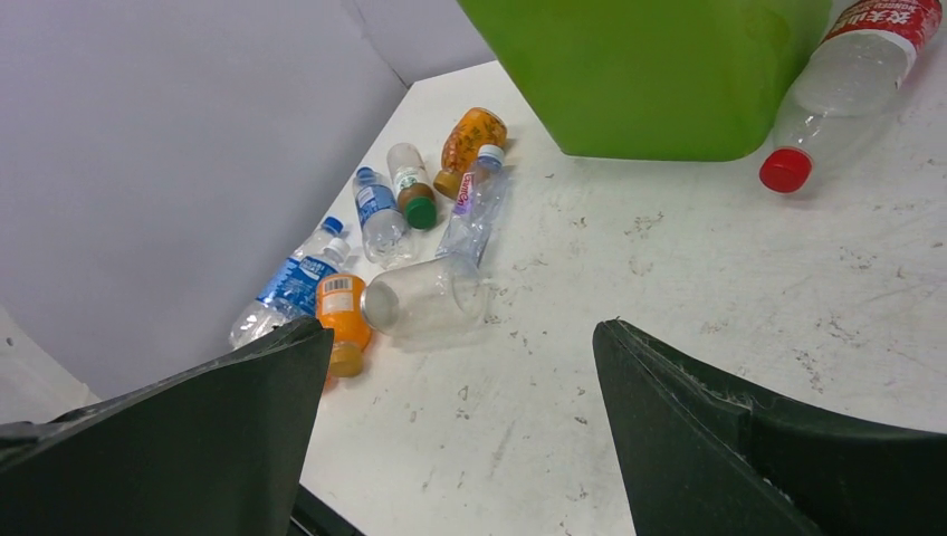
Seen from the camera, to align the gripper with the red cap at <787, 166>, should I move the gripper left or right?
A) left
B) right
B
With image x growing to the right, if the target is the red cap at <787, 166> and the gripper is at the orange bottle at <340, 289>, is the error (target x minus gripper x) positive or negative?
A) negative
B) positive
B
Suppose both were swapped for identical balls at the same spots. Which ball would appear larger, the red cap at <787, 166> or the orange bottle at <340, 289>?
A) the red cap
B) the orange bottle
A
